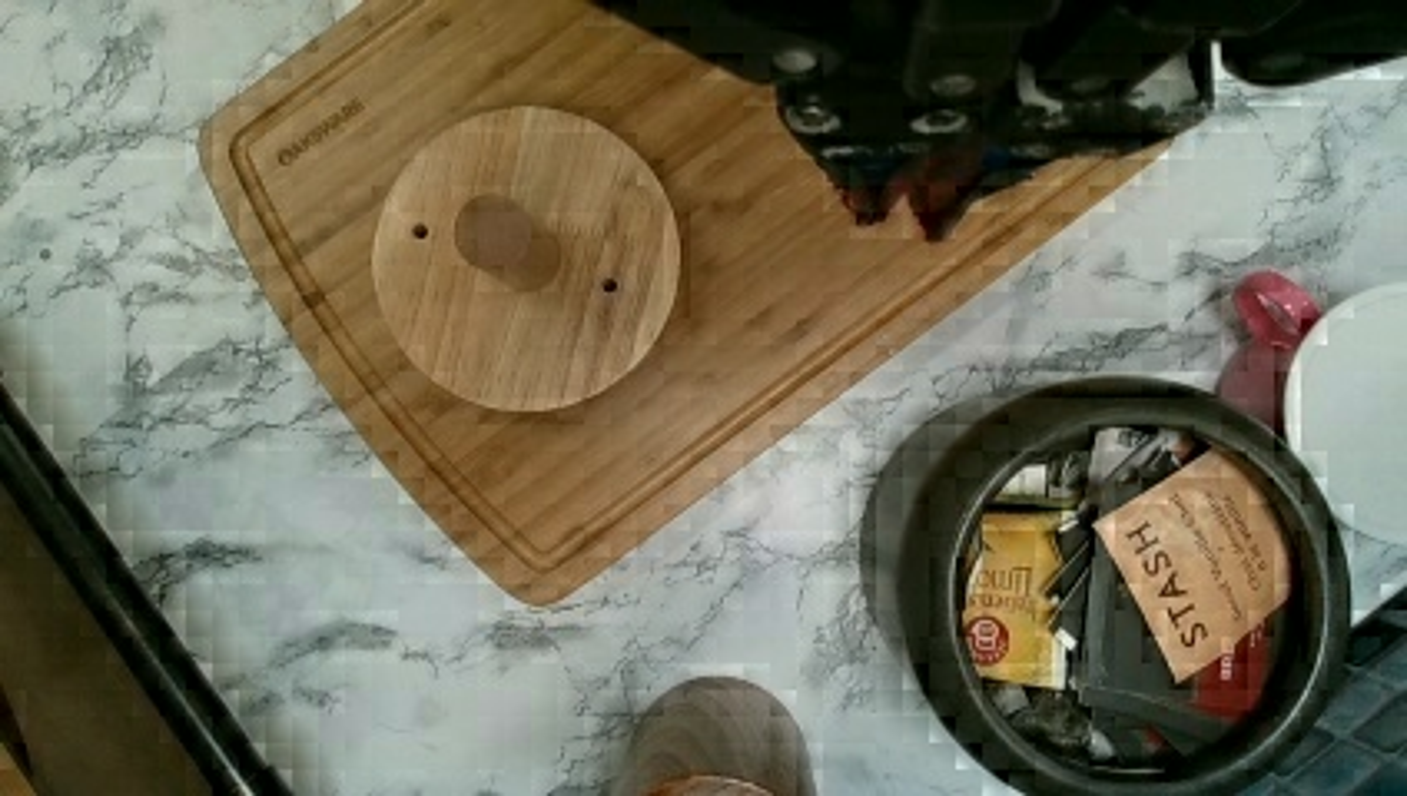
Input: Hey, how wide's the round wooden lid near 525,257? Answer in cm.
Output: About 14.1 cm across.
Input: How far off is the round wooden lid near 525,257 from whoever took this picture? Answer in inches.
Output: Roughly 16.4 in from the viewpoint.
